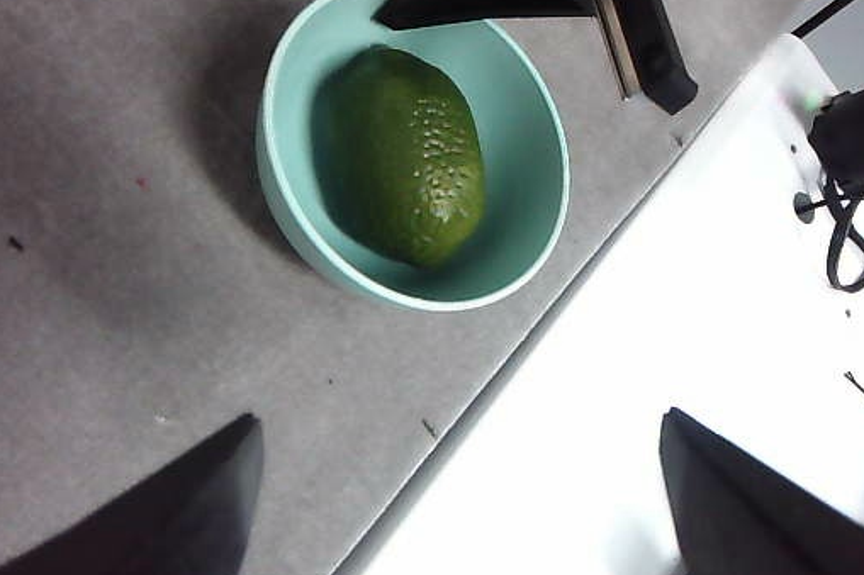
**right shift needed to reach the avocado? True or false?**
False.

**How far to go forward till I'm level with the avocado? Roughly is fine.**
Roughly 0.15m ahead of the tips.

